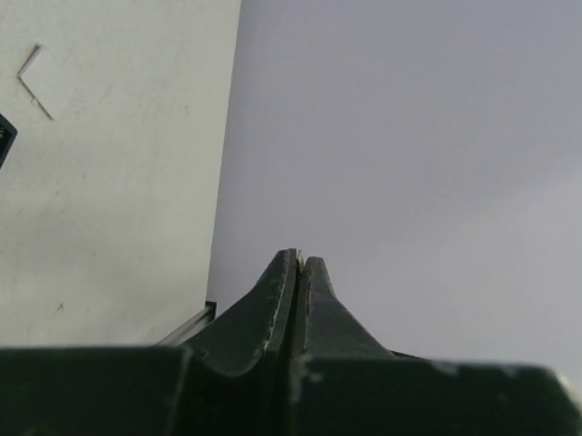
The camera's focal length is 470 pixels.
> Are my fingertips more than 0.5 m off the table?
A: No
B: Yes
A
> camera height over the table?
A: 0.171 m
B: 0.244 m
B
